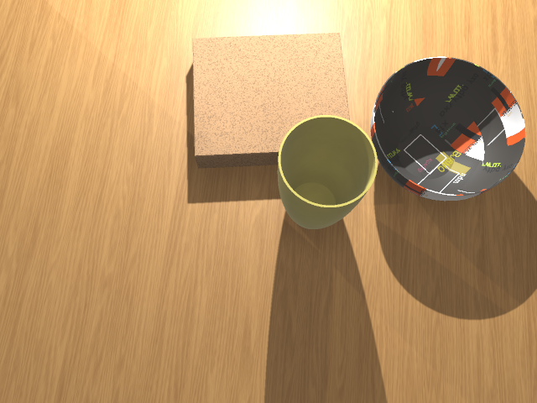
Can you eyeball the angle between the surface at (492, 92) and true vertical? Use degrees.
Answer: ~10°
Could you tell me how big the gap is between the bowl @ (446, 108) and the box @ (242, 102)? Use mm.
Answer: ~22 millimeters
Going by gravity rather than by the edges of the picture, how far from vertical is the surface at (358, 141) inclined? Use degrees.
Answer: ~1°
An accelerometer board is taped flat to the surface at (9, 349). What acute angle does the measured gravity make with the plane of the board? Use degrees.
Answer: ~90°
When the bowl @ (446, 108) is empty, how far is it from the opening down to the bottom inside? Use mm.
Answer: ~78 millimeters
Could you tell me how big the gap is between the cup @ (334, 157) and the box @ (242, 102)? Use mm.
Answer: ~14 millimeters
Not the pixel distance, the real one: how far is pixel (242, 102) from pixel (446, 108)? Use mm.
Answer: ~244 millimeters
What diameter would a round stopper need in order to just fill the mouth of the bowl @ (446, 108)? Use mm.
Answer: ~158 millimeters
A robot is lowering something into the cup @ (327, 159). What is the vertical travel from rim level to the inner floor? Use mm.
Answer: ~137 millimeters
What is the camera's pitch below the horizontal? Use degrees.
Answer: ~73°
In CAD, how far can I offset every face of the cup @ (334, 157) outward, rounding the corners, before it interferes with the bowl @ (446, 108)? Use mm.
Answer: ~30 millimeters
